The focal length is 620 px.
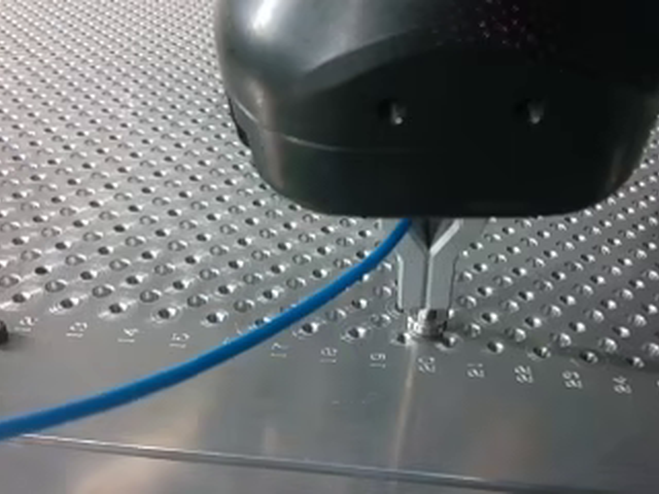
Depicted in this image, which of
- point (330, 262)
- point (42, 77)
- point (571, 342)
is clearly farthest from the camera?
point (42, 77)

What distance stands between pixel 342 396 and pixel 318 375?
0.014 metres

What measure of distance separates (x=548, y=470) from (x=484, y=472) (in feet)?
0.076

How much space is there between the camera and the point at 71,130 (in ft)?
1.338

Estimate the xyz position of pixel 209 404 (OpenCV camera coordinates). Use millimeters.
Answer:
(-43, 57, 227)

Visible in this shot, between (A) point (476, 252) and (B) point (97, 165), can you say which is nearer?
(A) point (476, 252)

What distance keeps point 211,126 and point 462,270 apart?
0.212 metres

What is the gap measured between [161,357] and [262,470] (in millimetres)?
66

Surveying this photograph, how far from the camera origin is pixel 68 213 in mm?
332

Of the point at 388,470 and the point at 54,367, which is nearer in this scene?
the point at 388,470

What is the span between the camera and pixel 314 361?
0.814 feet

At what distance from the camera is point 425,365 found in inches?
9.84

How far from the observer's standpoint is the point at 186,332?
259 millimetres

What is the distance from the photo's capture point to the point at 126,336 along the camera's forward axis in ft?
0.834

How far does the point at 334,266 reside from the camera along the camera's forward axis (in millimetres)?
305

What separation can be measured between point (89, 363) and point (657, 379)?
0.742 feet

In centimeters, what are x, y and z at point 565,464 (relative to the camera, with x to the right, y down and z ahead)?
(8.3, 7.6, 21.2)

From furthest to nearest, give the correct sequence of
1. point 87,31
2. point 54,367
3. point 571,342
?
point 87,31 → point 571,342 → point 54,367

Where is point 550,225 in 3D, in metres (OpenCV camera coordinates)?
(0.128, -0.013, 0.354)

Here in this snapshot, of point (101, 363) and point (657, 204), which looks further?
point (657, 204)

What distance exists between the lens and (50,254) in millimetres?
297

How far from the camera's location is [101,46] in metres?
0.553

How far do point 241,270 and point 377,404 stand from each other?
0.100 metres
